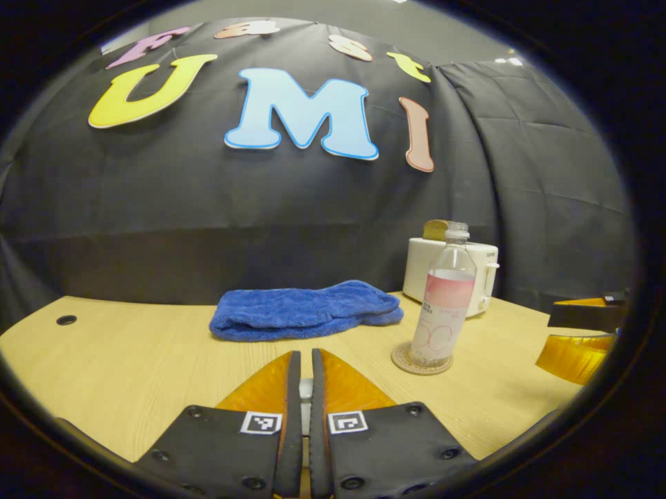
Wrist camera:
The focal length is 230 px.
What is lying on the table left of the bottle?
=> A folded blue towel
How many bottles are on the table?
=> There is one bottle on the table.
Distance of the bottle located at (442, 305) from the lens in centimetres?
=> 23.0 centimeters
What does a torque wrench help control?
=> It helps control how tightly a bolt or nut is turned.
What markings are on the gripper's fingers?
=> Each finger has a square black-and-white marker tag.
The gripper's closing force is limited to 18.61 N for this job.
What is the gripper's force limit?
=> The gripper's closing force is limited to 18.61 N.
